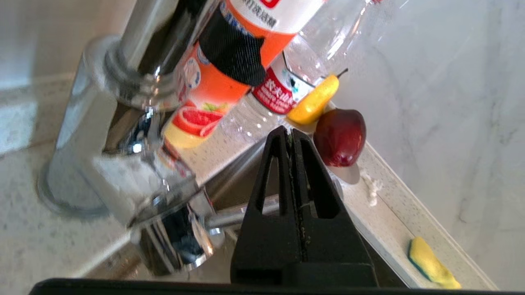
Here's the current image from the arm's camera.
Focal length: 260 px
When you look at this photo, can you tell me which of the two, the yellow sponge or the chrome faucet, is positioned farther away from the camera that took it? the yellow sponge
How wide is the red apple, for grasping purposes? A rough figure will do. 7 cm
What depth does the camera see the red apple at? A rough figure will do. 37 cm
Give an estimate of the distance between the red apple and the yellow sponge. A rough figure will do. 24 cm
